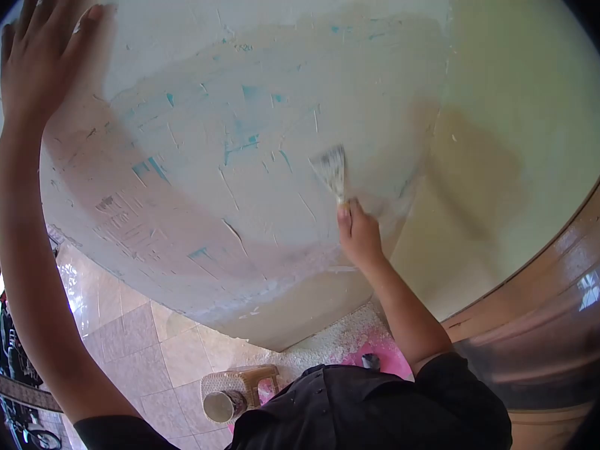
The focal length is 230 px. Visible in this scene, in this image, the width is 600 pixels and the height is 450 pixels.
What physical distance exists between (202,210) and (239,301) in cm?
31.7

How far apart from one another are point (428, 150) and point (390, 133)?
7.36 inches

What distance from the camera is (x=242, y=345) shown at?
4.698ft

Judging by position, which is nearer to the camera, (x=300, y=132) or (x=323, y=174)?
(x=300, y=132)

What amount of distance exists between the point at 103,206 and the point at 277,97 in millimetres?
240

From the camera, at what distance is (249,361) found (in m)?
1.350

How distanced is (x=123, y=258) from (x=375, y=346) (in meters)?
1.499

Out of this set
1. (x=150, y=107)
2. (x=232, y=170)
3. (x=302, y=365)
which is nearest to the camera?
(x=150, y=107)

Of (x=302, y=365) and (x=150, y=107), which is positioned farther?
(x=302, y=365)

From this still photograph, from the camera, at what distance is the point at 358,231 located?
38.4 centimetres

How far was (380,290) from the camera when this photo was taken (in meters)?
0.371

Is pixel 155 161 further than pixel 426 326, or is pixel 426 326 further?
pixel 426 326

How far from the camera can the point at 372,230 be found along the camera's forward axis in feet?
1.282

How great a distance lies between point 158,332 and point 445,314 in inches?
78.40

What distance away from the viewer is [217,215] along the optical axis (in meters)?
0.311

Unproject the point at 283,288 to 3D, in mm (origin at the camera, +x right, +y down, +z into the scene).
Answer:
(-42, 167, 591)

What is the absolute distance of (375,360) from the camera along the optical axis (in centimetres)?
119.2

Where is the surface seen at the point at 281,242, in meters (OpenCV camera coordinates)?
(-0.035, 0.033, 0.430)

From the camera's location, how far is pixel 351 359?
126.3 cm

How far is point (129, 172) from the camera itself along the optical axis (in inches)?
7.56

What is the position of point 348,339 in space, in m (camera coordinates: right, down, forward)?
(0.322, 0.742, 1.341)

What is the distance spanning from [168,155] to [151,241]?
13.3 centimetres

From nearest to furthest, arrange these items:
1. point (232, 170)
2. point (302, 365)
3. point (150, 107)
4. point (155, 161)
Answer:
point (150, 107) → point (155, 161) → point (232, 170) → point (302, 365)
